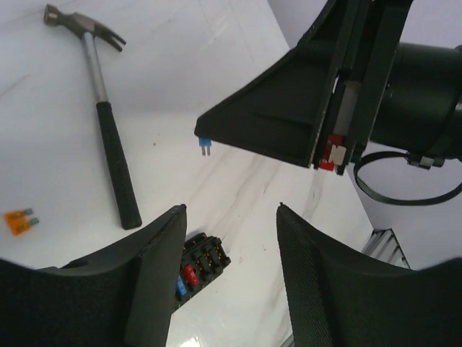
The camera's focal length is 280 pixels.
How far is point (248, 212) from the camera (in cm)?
39.5
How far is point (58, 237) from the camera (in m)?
0.238
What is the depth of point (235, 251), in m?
0.357
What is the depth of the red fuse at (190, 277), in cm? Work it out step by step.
Actual size ≈ 2.0 cm
Endpoints: (185, 266), (194, 286)
Size in the image = √((194 - 185)² + (286 - 266)²) = 22 px
Depth = focal length · actual size / size in the image = 280 · 2.0 / 22 = 25.5 cm
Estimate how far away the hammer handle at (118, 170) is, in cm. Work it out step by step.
Actual size ≈ 13.4 cm
Endpoints: (103, 102), (132, 228)
Size in the image = √((132 - 103)² + (228 - 102)²) = 129 px
Depth = focal length · actual size / size in the image = 280 · 13.4 / 129 = 29.1 cm
